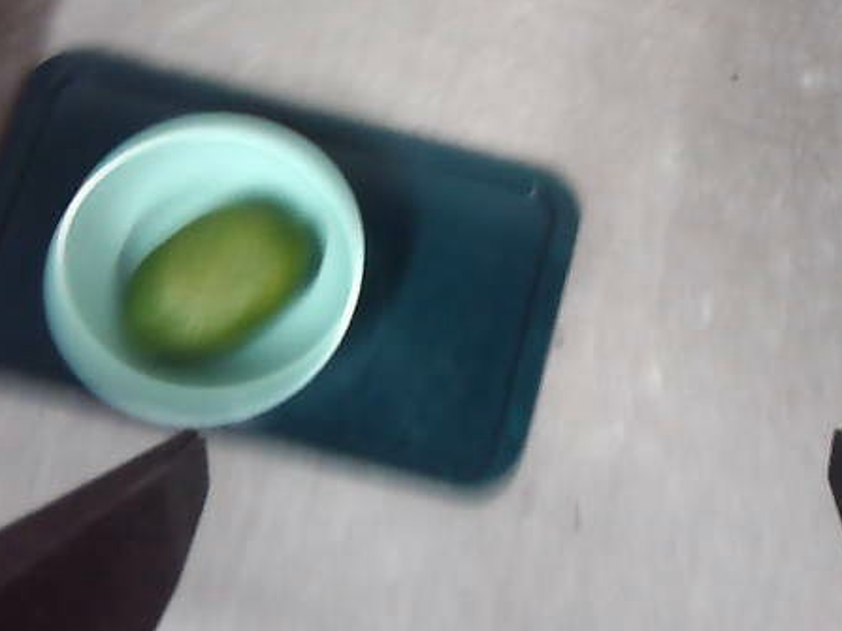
Q: After a 0.1 m push forward along its pointing axis, is the end effector still shy of the avocado near column 223, row 279? Return a boolean.
A: True
Q: How far left or right of the fingertips is the avocado near column 223, row 279? Roughly is fine.
A: 0.12 m to the left.
